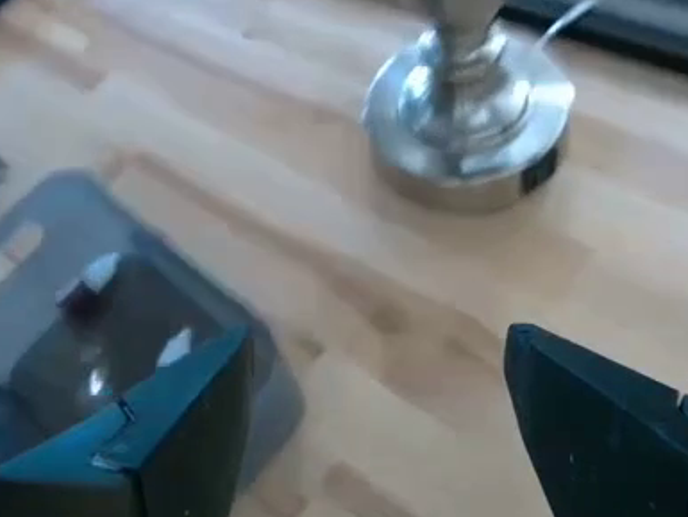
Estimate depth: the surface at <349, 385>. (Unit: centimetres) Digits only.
32.2

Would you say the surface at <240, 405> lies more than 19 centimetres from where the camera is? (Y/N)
N

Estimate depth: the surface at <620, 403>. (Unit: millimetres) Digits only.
75

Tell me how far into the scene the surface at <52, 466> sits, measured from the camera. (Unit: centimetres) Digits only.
5.8

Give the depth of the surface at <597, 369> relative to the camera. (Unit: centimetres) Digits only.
8.7

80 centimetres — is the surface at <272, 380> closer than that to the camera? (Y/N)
Y

